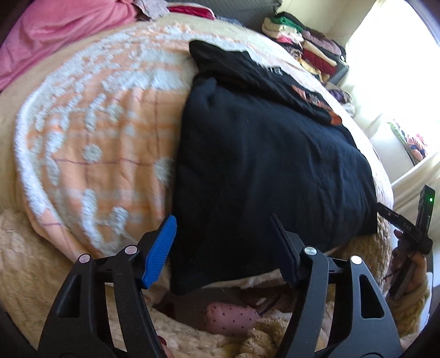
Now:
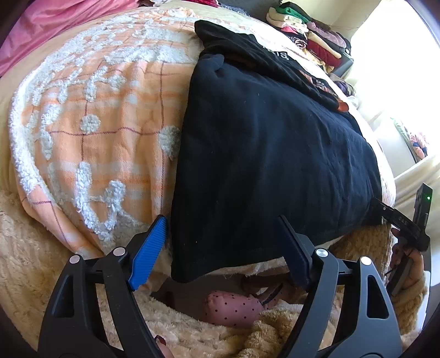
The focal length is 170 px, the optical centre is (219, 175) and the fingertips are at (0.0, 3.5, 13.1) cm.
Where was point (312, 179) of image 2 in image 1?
[301, 198]
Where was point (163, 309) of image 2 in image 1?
[164, 319]
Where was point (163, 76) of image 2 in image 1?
[157, 105]
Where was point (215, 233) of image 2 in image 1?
[208, 252]
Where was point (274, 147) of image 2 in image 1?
[262, 171]
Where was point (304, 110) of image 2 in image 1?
[293, 131]
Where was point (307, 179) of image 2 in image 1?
[295, 198]
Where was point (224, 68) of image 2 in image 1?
[215, 94]
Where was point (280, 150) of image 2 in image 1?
[268, 174]
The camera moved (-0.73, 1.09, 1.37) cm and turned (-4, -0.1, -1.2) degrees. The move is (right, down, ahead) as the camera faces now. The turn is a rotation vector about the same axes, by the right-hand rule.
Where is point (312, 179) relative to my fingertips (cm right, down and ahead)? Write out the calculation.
Match in image 1: (301, 198)
Lens distortion: too large to triangulate
Estimated depth ≈ 16.0 cm
Right of the camera ≈ 9.8 cm
Down from the camera ≈ 0.3 cm
Offset = (right, down, depth) - fingertips = (9.8, 0.3, 16.0) - (0.0, 3.5, 13.1) = (9.8, -3.2, 2.9) cm
Between the fingers? no
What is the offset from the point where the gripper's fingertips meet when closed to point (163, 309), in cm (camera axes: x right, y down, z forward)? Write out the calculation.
Match in image 1: (164, 319)
Lens distortion: too large to triangulate
Estimated depth ≈ 13.7 cm
Right of the camera ≈ -6.3 cm
Down from the camera ≈ 14.8 cm
Offset = (right, down, depth) - fingertips = (-6.3, 14.8, 13.7) - (0.0, 3.5, 13.1) = (-6.3, 11.3, 0.6) cm
Between the fingers? no
